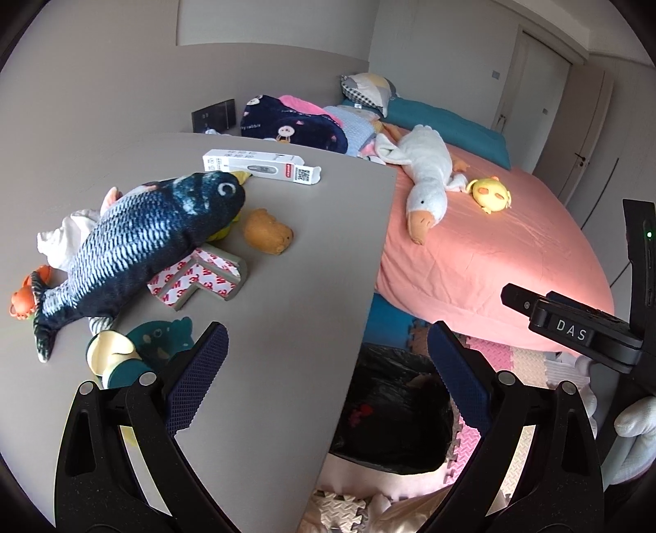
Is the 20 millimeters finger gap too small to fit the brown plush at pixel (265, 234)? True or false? true
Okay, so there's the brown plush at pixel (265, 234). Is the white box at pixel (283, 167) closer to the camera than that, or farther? farther
